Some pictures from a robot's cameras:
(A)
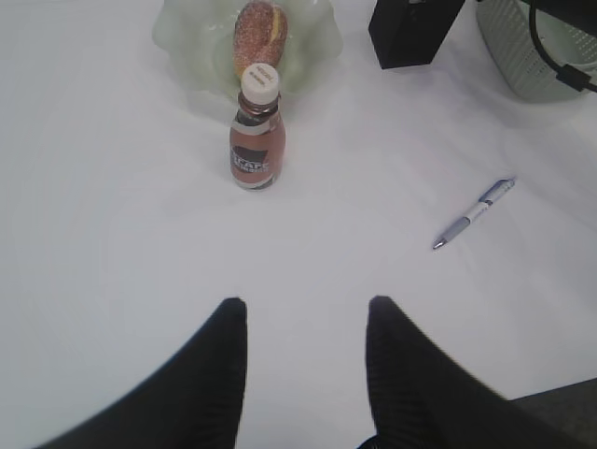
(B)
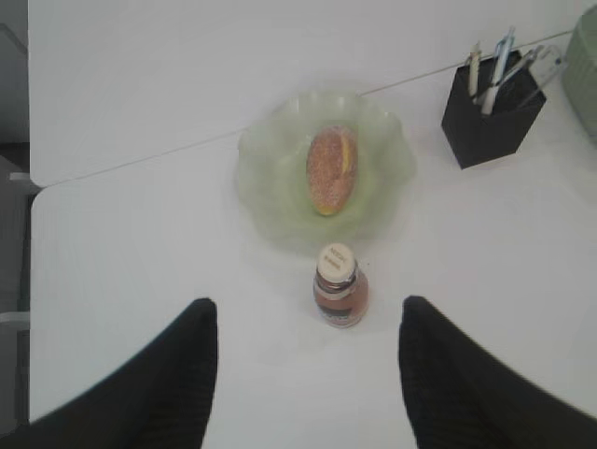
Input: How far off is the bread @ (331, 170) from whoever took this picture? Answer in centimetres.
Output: 53.9 centimetres
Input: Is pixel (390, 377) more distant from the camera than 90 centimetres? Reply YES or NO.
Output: NO
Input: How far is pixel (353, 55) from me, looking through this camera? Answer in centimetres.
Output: 67.6 centimetres
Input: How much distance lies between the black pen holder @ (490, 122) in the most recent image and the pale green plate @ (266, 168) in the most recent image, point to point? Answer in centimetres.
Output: 26.9 centimetres
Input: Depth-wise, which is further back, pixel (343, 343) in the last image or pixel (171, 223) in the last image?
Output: pixel (171, 223) in the last image
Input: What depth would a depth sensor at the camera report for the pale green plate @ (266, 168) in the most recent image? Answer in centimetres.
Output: 59.5 centimetres
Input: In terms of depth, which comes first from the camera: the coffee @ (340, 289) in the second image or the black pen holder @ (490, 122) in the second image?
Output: the coffee
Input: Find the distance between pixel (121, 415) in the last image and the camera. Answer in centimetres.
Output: 6.9 centimetres
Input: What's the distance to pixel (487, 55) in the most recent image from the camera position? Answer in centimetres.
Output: 64.4 centimetres
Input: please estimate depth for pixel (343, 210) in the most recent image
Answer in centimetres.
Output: 57.7 centimetres
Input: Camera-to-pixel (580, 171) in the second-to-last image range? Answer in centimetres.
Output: 58.4 centimetres
